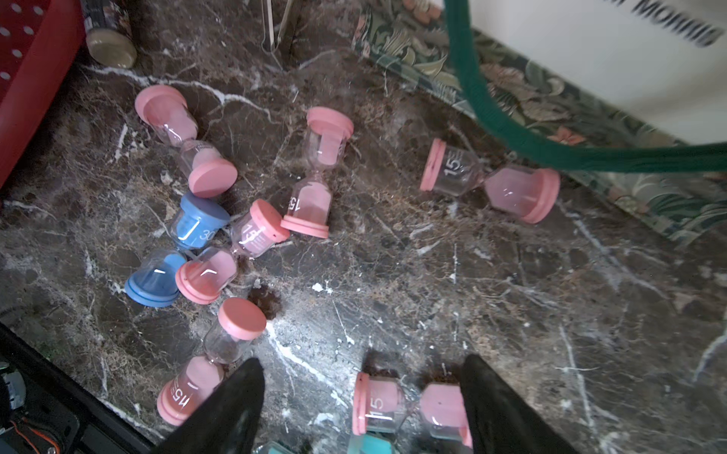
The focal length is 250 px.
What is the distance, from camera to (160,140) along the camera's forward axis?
11.11 inches

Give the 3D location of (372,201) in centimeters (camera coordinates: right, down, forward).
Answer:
(1.1, -2.2, 25.0)

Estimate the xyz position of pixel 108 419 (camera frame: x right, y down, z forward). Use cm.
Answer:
(-27.1, 19.3, 27.2)

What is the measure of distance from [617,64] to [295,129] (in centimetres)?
24.3

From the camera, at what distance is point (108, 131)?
0.955 ft

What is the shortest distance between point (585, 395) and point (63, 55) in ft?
1.970

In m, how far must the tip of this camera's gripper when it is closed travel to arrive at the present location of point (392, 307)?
0.151

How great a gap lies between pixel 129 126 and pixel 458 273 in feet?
1.262

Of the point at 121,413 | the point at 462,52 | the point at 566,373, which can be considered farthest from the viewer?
the point at 121,413

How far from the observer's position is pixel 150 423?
10.49 inches

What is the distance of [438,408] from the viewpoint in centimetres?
20.6

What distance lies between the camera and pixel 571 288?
22.4 centimetres

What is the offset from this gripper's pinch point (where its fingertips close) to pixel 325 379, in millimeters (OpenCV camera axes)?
(-36, 88, 151)

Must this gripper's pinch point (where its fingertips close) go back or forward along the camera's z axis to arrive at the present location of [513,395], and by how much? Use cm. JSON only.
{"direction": "back", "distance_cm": 2.2}

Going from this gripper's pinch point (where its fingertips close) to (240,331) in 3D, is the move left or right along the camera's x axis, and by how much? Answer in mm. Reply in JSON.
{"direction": "left", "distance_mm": 104}

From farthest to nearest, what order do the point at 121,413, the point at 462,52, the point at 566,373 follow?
the point at 121,413 → the point at 566,373 → the point at 462,52

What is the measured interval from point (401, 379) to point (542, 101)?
0.245m

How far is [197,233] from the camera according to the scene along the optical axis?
236 millimetres

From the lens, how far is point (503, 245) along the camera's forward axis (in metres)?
0.232

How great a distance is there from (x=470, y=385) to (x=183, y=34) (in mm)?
399

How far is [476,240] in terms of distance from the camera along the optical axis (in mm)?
235

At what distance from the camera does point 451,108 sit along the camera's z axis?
9.65 inches

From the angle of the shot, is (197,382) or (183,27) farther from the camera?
(183,27)

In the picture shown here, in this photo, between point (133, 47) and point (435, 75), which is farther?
point (133, 47)

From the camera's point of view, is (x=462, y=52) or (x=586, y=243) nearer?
(x=462, y=52)

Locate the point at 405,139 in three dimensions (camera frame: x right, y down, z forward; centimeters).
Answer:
(4.2, -7.8, 24.9)

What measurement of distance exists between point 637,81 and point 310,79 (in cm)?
24.9
